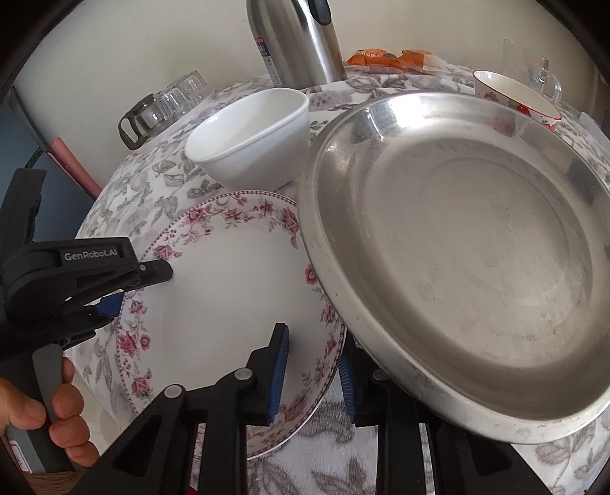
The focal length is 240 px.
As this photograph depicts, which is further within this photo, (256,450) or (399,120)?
(399,120)

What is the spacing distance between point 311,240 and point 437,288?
0.06m

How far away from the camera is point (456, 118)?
0.438ft

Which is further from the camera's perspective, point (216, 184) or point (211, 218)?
point (216, 184)

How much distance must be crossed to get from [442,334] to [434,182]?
3.71 inches

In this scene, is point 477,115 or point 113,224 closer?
point 477,115

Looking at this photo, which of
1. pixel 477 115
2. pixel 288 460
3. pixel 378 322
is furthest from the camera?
pixel 477 115

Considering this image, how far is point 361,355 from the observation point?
0.09 m

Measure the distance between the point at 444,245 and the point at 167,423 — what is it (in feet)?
0.45

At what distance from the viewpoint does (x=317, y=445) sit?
0.10 m

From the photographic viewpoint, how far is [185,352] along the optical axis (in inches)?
5.54

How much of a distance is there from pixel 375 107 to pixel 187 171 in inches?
9.57

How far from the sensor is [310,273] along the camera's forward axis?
0.448 feet

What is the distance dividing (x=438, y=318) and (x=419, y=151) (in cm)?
12.0

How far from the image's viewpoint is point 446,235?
0.355 feet

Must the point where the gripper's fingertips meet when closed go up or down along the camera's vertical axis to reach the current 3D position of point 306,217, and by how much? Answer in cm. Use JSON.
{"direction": "up", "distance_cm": 5.6}

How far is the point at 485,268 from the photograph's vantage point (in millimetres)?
94

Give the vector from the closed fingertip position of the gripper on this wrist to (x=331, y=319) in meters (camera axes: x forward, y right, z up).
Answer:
(-0.012, 0.010, 0.011)

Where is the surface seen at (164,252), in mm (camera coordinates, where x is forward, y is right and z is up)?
(173, -124, 14)

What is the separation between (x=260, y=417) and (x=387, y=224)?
0.352 feet

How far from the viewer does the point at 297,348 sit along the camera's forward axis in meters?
0.12

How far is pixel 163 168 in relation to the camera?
0.953 feet

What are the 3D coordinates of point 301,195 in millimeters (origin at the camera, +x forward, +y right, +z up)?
(97, -3, 31)

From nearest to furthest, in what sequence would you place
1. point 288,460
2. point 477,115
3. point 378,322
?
point 378,322, point 288,460, point 477,115

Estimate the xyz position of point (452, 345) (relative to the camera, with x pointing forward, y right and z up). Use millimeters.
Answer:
(81, 60, -32)

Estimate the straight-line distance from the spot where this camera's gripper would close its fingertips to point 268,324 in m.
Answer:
0.03

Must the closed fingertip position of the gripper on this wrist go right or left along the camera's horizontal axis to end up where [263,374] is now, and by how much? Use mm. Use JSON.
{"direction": "left", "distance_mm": 18}
